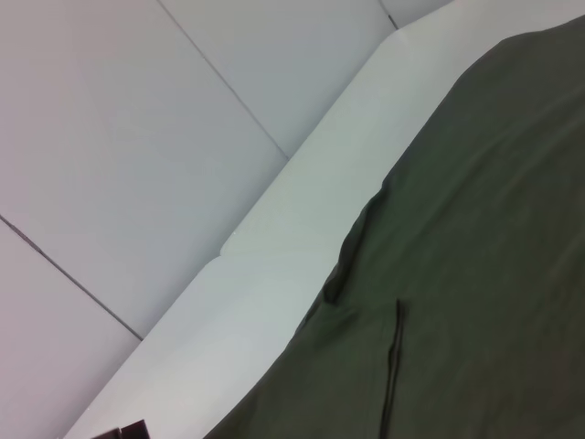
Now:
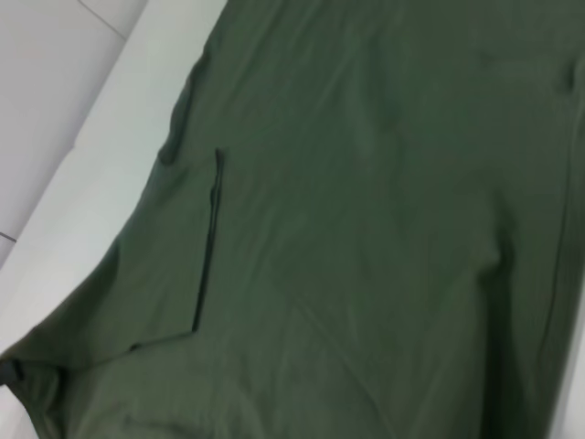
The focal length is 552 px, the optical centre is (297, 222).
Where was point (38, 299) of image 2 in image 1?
[155, 418]
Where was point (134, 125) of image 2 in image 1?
[290, 247]
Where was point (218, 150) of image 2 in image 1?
[398, 301]
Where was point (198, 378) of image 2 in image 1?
out of view
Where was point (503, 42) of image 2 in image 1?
out of view
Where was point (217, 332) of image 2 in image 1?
out of view
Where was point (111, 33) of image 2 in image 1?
[276, 151]
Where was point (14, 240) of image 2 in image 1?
[140, 339]
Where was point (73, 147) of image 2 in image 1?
[218, 255]
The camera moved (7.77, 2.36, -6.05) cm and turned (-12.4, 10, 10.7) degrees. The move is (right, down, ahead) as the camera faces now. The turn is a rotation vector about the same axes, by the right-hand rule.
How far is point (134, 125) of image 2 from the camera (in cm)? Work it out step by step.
Same point in image 1: (290, 247)
Lens distortion: small
With the camera's turn undone = (290, 247) rotated by (12.4, -10, -10.7) degrees = (185, 137)
Parallax in x = 185 - 134 = 51 px
Pixels from centre = 185 - 297 = -112 px
Depth = (focal length * move right - pixels from centre * move ahead) / parallax = (552 * 7.77 - (-112) * (-6.05)) / 51 = (4289.04 - 677.6) / 51 = 3611.44 / 51 = 70.8 cm
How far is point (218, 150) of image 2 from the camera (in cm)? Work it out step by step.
Same point in image 1: (398, 301)
Lens distortion: small
With the camera's turn undone = (398, 301) rotated by (12.4, -10, -10.7) degrees = (302, 170)
Parallax in x = 302 - 218 = 84 px
Pixels from centre = 302 - 297 = 5 px
Depth = (focal length * move right - pixels from centre * move ahead) / parallax = (552 * 7.77 - 5 * (-6.05)) / 84 = (4289.04 - (-30.25)) / 84 = 4319.29 / 84 = 51.4 cm
